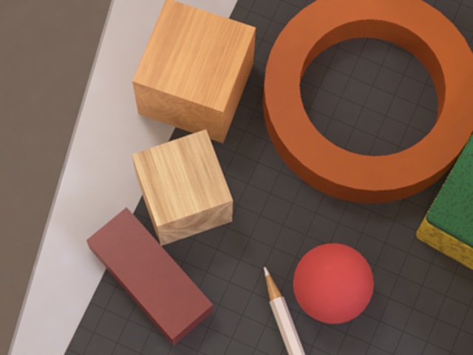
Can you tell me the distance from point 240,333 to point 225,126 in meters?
0.107

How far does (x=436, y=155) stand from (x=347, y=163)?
1.79 inches

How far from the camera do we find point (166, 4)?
2.112 ft

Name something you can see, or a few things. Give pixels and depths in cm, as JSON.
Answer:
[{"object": "ball", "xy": [333, 283], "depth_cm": 61.1}]

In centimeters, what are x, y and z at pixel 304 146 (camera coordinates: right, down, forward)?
(3.5, -1.6, 64.8)

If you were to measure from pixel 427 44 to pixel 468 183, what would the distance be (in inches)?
3.28

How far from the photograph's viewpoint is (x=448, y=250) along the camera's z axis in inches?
25.46

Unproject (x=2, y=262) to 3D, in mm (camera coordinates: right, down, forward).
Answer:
(-273, 99, 1480)

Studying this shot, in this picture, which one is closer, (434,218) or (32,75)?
(434,218)

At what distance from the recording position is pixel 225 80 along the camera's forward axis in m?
0.632

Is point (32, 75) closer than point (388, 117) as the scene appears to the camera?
No

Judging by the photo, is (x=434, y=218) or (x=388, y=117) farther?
(x=388, y=117)

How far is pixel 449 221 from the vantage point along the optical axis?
2.040 feet

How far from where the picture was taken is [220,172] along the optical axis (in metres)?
0.627

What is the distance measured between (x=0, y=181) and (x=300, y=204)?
2.957 ft

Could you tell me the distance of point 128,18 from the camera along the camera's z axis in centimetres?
69.4

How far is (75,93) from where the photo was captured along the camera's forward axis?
1542mm

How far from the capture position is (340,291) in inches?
24.07
